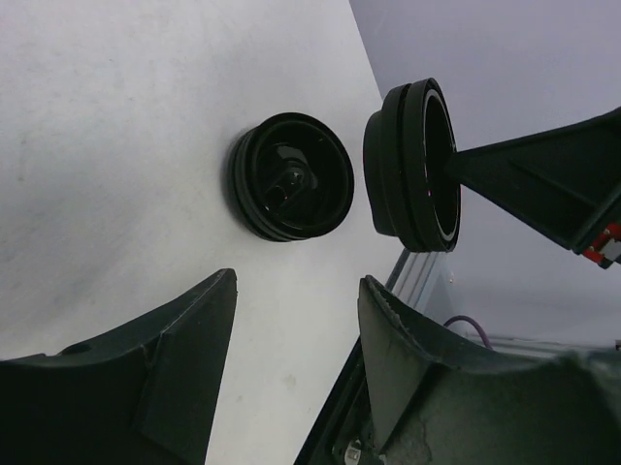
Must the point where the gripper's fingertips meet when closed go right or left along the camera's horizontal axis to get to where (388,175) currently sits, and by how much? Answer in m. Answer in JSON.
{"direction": "right", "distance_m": 0.041}

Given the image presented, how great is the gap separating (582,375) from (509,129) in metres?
0.523

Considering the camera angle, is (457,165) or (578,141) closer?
(578,141)

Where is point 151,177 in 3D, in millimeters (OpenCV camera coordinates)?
(-95, -36, 232)

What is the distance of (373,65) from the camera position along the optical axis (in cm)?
50.5

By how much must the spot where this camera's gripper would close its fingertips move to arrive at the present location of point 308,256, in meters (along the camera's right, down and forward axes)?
(0.005, 0.000, 0.198)

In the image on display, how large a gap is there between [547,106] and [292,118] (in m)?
0.348

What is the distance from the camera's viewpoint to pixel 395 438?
0.275ft

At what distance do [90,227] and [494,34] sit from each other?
17.94 inches

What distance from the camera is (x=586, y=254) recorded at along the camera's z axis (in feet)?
0.599

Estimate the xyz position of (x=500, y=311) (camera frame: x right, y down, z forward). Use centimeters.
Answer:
(33.8, 13.2, 66.7)

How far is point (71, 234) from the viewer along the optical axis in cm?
19.5

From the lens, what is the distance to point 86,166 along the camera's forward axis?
7.96 inches

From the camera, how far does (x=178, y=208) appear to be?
0.245 metres

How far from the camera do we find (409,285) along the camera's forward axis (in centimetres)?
52.4

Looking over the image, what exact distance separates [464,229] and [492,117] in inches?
7.41

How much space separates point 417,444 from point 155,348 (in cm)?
5.3

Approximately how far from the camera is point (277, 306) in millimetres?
313

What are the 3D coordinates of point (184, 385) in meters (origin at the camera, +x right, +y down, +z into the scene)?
(-0.030, 0.036, 0.092)

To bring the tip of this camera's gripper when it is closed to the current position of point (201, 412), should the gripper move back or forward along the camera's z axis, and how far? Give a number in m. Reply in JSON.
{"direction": "back", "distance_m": 0.043}

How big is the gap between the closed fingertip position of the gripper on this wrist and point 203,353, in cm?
5.1

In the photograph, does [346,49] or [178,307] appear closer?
[178,307]

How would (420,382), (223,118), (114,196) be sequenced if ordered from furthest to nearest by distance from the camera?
1. (223,118)
2. (114,196)
3. (420,382)

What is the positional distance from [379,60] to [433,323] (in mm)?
481

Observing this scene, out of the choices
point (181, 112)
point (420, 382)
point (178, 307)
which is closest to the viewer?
point (420, 382)

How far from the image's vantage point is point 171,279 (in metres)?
0.239
